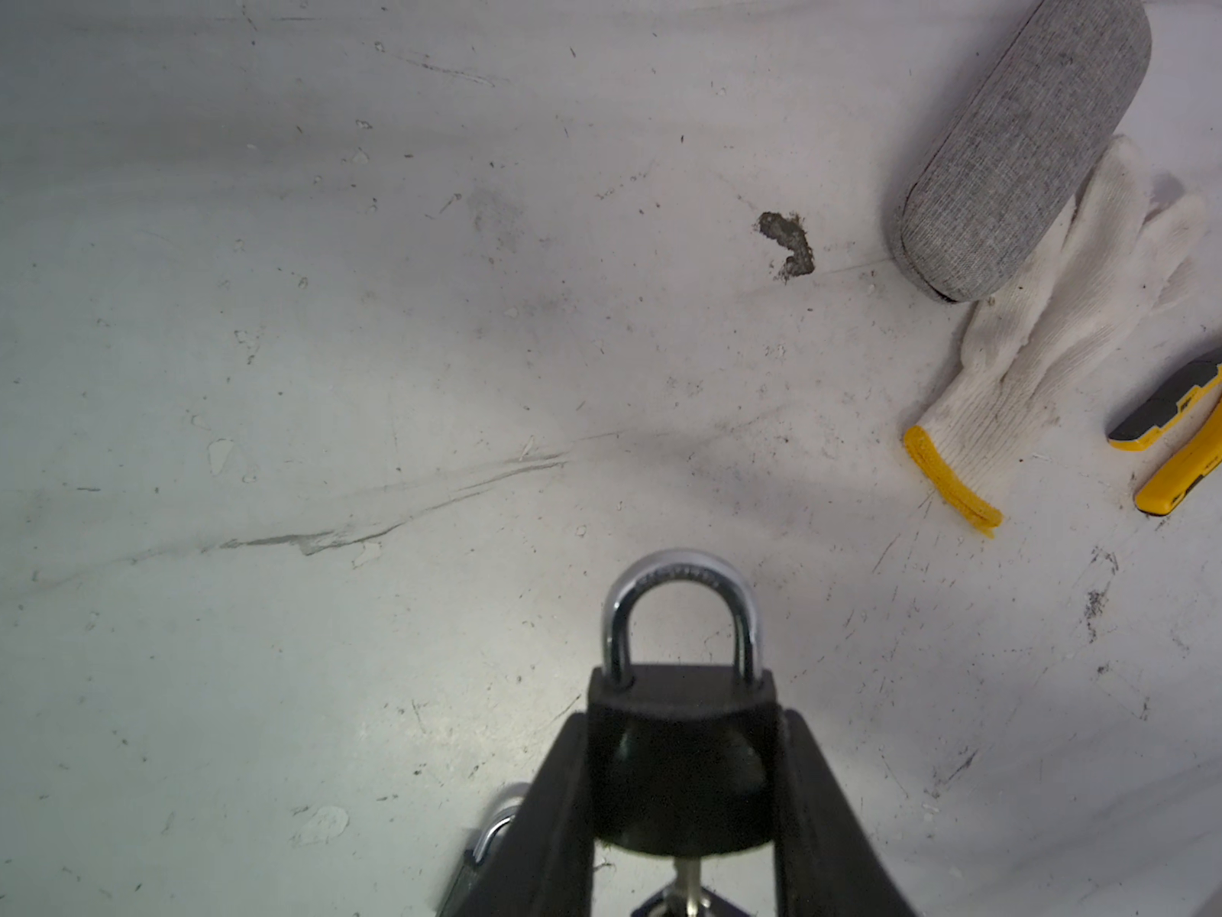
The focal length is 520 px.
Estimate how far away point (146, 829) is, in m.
0.173
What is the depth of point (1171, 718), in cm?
30.6
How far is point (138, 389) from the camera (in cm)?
16.8
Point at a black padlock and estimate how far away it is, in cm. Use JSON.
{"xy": [680, 724], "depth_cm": 8.2}
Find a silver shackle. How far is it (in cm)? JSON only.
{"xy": [691, 571], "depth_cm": 8.3}
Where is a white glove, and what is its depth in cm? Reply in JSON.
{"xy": [1088, 284], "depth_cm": 25.0}
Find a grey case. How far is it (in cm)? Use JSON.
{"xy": [1012, 160], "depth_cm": 21.2}
